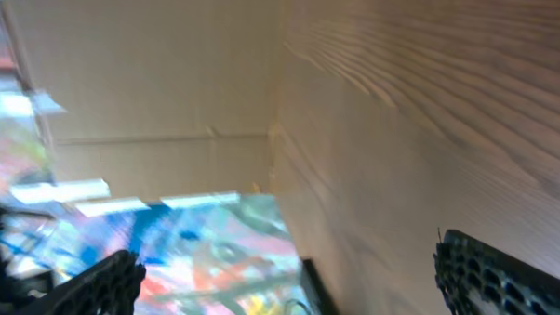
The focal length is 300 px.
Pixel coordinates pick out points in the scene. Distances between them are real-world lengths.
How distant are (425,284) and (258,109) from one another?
635mm

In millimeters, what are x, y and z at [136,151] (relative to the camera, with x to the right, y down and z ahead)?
(-395, -16, 822)

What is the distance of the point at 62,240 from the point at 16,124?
385 mm

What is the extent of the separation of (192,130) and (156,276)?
0.589 meters

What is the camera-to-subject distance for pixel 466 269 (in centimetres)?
7.4

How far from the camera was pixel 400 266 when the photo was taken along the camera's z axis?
349 millimetres

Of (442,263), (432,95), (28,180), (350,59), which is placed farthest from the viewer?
(28,180)

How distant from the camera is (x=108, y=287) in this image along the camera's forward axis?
0.270ft

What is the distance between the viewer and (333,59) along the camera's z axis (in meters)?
0.485

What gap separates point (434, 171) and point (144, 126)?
0.720 m

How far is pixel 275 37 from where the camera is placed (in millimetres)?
760

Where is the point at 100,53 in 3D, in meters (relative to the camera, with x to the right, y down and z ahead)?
(-0.414, -0.240, 0.682)

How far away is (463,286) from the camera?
0.077 m

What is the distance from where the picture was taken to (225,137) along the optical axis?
868mm

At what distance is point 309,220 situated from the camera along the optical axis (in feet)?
2.115

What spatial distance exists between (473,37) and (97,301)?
0.291m

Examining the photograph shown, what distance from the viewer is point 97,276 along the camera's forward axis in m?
0.077

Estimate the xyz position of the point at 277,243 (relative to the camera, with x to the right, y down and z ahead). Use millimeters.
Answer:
(-9, 325, 1139)

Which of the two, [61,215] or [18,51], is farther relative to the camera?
[61,215]

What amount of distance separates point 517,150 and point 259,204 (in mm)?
866

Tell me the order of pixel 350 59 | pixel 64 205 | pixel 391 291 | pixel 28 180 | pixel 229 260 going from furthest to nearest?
1. pixel 229 260
2. pixel 64 205
3. pixel 28 180
4. pixel 350 59
5. pixel 391 291

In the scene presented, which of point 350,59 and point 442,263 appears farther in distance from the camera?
point 350,59
